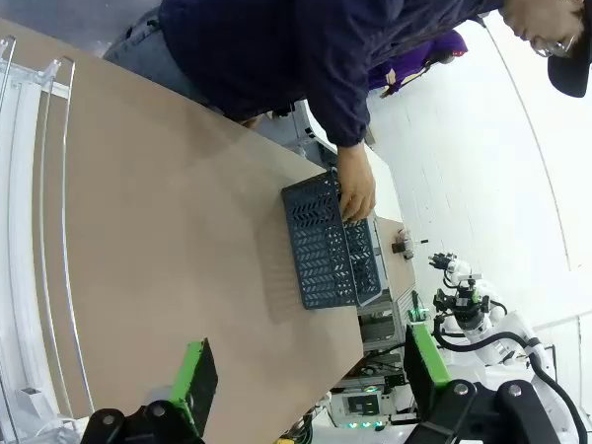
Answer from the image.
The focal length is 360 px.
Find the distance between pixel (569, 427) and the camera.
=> Roughly 56.1 centimeters from the viewpoint.
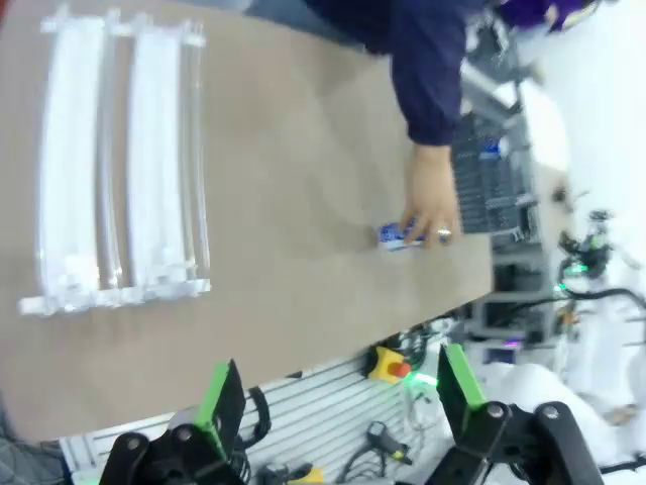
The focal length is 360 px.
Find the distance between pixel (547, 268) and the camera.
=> Roughly 219.7 centimeters from the viewpoint.
